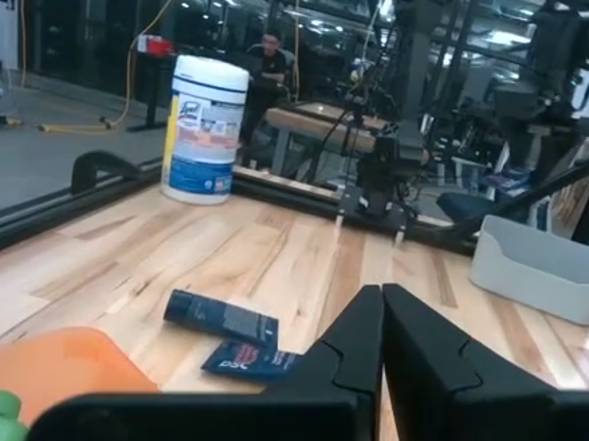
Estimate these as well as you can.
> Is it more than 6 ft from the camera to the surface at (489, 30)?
Yes
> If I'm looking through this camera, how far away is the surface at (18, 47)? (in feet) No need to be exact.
About 16 ft from the camera.
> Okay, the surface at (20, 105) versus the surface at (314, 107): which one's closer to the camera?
The surface at (314, 107) is closer to the camera.
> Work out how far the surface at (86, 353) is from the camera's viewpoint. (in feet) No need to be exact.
About 1 ft.
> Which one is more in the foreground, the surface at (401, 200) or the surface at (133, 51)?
I'd say the surface at (401, 200).
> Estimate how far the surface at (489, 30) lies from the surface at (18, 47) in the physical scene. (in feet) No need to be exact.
About 16 ft.
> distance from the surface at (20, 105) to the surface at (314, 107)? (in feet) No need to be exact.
~12 ft
